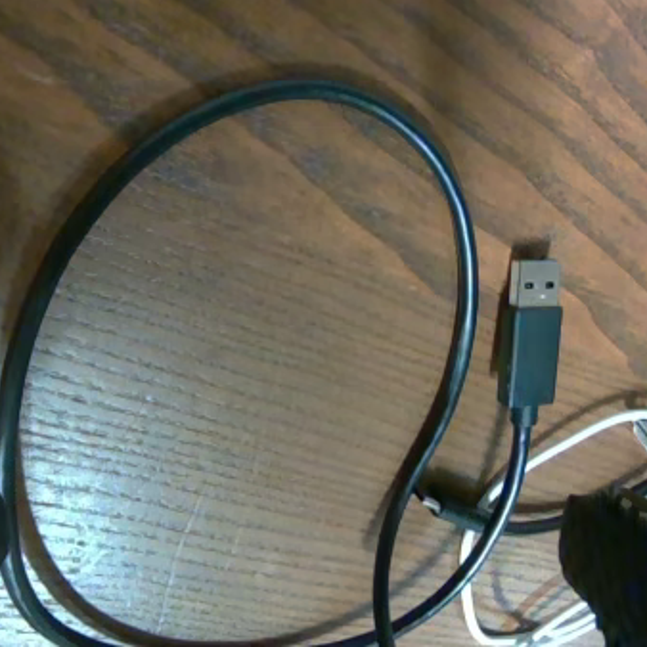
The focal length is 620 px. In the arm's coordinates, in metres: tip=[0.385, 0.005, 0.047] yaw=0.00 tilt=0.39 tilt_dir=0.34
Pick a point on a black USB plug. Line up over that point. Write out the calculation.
Black USB plug: at (531, 324)
Where the gripper would land: (196, 375)
Error right in the picture: about 0.088 m
Error up in the picture: about 0.005 m
Picture right, in the arm's axes = (cos(yaw), sin(yaw)) = (cos(0.00), sin(0.00)) = (1.000, 0.000)
Picture up, in the arm's axes = (-sin(yaw), cos(yaw)) = (0.000, 1.000)
Move = error right * picture right + error up * picture up = 0.088 * (1.000, 0.000) + 0.005 * (0.000, 1.000) = (0.088, 0.005) m
Target = tip + move = (0.385, 0.005) + (0.088, 0.005) = (0.473, 0.010) m
Length of the move = sqrt(0.088^2 + 0.005^2) = 0.088 m
Lined up to begin with (within 0.02 m)? 0.088 >= 0.02, so no
